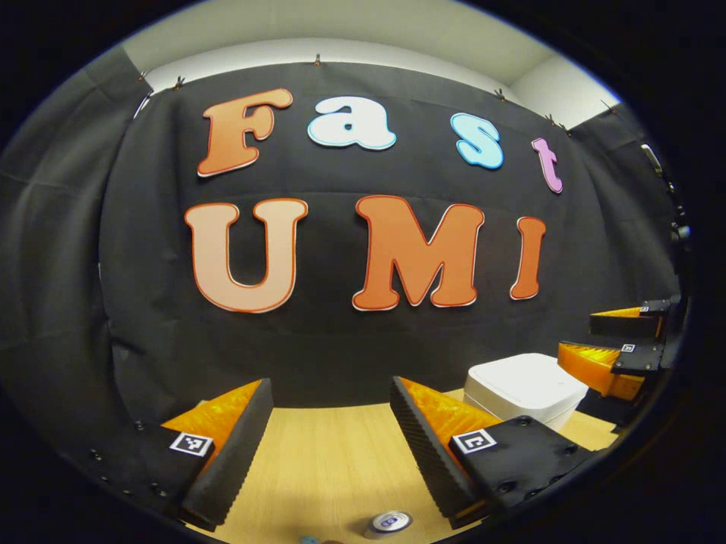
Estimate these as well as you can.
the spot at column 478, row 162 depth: 610 mm
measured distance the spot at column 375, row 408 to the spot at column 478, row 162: 909 mm
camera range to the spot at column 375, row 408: 643 mm
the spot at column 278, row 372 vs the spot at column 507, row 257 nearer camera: the spot at column 278, row 372
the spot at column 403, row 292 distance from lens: 607 mm
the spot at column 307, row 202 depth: 528 mm
